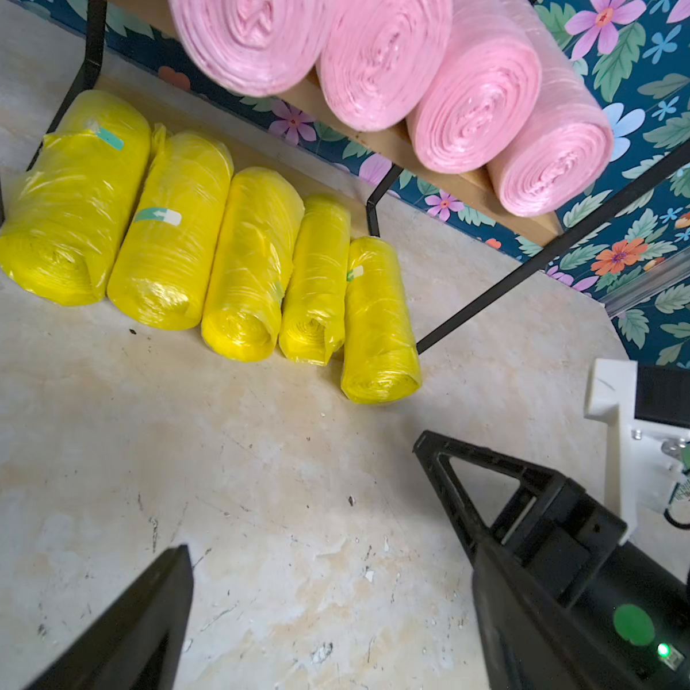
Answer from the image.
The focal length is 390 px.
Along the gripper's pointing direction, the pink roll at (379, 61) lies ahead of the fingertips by 8.9 centimeters.
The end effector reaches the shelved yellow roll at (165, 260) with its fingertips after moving 10.2 centimeters to the left, 2.9 centimeters up and 15.9 centimeters forward.
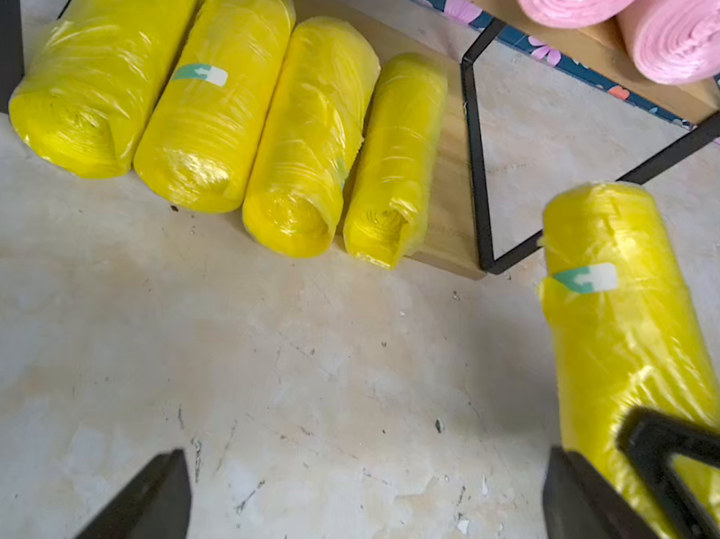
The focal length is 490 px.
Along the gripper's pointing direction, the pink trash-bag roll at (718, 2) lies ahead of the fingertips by 11.5 centimeters.
